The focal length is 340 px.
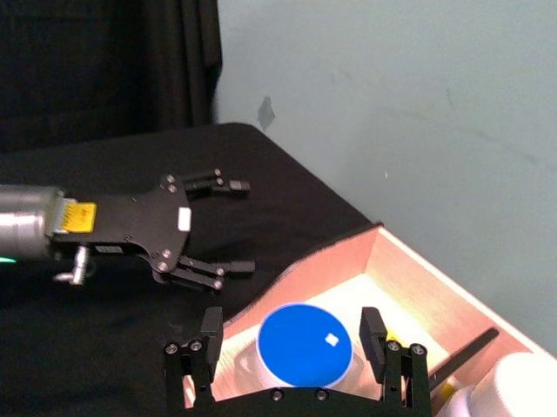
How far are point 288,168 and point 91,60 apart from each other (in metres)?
0.506

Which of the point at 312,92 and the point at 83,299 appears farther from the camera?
the point at 312,92

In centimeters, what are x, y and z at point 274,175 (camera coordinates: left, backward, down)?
(0.3, -61.0, -5.8)

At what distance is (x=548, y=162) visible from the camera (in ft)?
1.009

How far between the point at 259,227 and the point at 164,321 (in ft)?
0.624

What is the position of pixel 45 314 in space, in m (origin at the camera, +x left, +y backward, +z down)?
(0.237, -0.349, 0.108)

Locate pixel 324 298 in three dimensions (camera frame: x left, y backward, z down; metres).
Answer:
(-0.040, -0.285, 0.075)

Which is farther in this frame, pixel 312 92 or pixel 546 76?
pixel 312 92

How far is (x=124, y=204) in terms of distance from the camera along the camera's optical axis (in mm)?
269

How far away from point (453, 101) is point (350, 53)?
17.5 cm

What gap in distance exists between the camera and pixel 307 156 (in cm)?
64.1

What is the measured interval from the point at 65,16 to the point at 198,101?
1.041 ft

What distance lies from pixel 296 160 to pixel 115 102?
471 millimetres

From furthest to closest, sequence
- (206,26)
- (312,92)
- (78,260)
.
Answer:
(206,26), (312,92), (78,260)

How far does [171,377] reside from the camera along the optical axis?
0.125 m

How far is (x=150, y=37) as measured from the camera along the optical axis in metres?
0.795

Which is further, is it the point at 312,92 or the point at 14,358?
the point at 312,92

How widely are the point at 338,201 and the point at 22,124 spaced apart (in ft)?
2.193

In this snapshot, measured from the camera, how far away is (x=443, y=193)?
1.345 ft

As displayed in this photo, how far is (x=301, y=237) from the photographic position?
1.585ft

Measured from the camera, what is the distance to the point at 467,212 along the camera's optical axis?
1.278ft

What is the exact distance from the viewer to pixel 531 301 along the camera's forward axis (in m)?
0.353

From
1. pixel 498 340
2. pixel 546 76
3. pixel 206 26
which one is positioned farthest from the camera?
pixel 206 26
